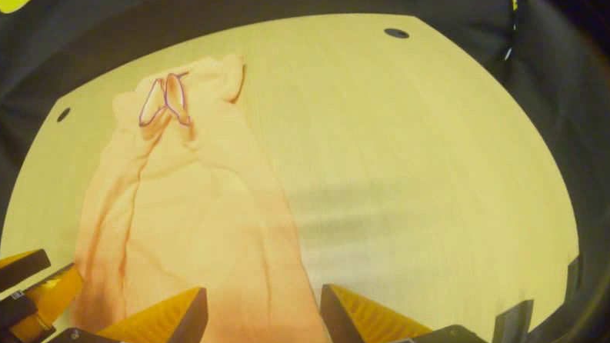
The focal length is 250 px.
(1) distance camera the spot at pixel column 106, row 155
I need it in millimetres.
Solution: 300 millimetres
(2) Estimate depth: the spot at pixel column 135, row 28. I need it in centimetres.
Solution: 39 centimetres
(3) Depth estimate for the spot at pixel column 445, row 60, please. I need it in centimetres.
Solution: 39 centimetres
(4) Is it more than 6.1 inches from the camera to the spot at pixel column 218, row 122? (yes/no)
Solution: Yes
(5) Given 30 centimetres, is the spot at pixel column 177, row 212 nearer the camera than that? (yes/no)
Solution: Yes
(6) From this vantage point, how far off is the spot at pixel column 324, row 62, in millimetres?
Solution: 384 millimetres
